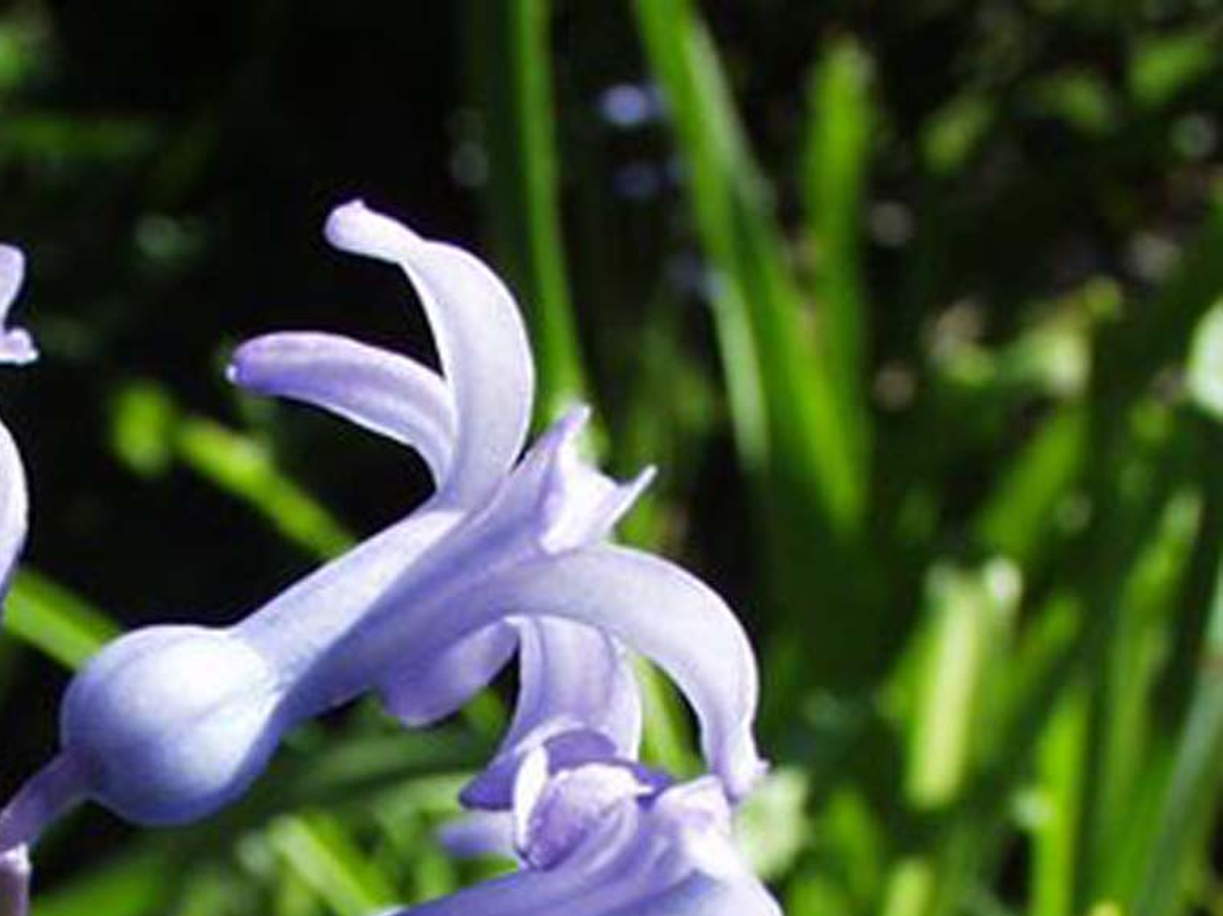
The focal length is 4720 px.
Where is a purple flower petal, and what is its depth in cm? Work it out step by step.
Pixel: (459, 343)
Edge pixels: (364, 207), (512, 461)
Span in the image = sqrt((512 - 364)^2 + (461 - 207)^2) = 294 px
Real span ≈ 1.2 cm
Depth = focal length * real span / span in the image = 4720 * 1.2 / 294 = 19.3 cm
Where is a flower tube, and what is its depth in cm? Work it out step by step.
Pixel: (405, 575)
Edge pixels: (29, 810), (588, 467)
Span in the image = sqrt((588 - 29)^2 + (810 - 467)^2) = 656 px
Real span ≈ 2.6 cm
Depth = focal length * real span / span in the image = 4720 * 2.6 / 656 = 18.7 cm
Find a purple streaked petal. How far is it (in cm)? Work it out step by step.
Pixel: (640, 627)
Edge pixels: (483, 573), (758, 696)
Span in the image = sqrt((758 - 483)^2 + (696 - 573)^2) = 301 px
Real span ≈ 1.2 cm
Depth = focal length * real span / span in the image = 4720 * 1.2 / 301 = 18.8 cm
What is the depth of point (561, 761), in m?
0.189
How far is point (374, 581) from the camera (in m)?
0.189
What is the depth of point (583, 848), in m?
0.184
